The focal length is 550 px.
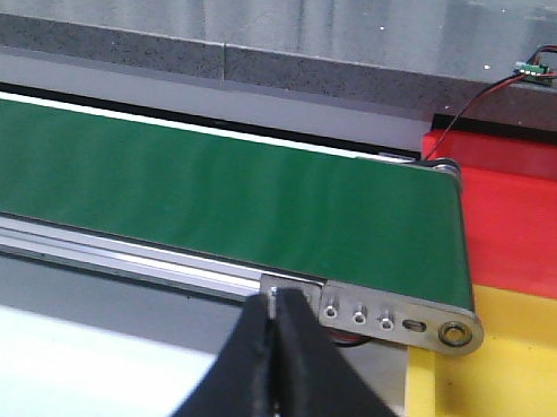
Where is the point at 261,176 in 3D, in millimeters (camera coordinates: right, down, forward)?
(-12, -22, 384)

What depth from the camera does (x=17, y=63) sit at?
0.640m

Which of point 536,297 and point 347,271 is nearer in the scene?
point 347,271

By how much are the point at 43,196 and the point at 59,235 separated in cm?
3.8

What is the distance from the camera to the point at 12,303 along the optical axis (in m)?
0.362

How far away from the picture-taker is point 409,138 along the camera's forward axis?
58.6cm

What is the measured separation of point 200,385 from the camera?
8.0 centimetres

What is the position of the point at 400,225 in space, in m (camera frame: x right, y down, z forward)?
(0.075, 0.010, 0.346)

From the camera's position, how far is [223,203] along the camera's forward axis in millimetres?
350

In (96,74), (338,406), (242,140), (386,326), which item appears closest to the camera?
(338,406)

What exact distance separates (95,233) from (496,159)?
1.361ft

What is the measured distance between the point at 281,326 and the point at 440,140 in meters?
0.493

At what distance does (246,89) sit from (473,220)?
0.874ft

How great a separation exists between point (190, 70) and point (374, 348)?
14.29 inches

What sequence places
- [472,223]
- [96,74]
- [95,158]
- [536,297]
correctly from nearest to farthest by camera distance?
[536,297]
[95,158]
[472,223]
[96,74]

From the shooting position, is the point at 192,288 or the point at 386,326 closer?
the point at 386,326

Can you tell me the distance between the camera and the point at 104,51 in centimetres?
59.6

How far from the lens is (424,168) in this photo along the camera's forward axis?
41.2cm

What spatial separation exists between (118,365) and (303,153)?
196 millimetres

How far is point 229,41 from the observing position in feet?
1.894

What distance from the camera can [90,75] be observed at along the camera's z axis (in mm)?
625

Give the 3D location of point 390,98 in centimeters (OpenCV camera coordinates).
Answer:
(11.2, -10.9, 55.3)

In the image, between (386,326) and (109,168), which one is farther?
(109,168)
